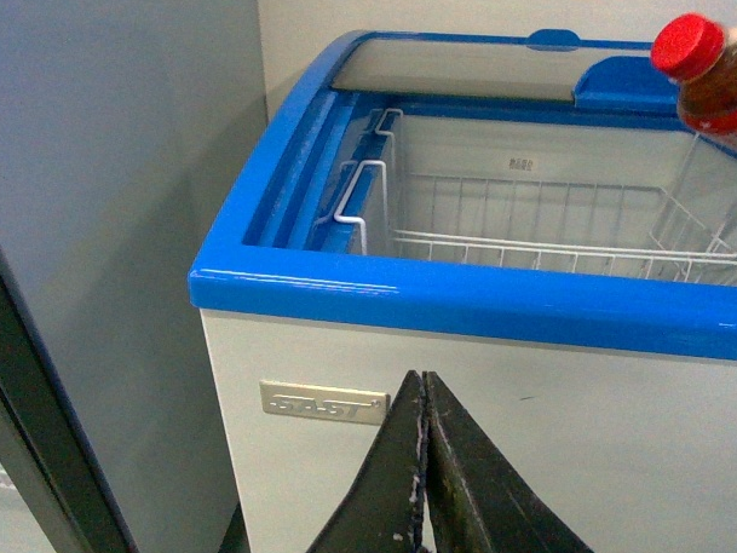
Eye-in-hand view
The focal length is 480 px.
Along the viewing direction, how far away is the fridge located at (473,311)? Answer in mm. Just the number.
Answer:
217
which one is more distant the spot at (404,174) or the spot at (510,473)
Answer:
spot at (404,174)
Give me the depth of the spot at (712,71). Answer in mm. Just the number.
Answer:
279
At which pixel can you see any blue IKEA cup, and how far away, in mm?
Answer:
Not visible
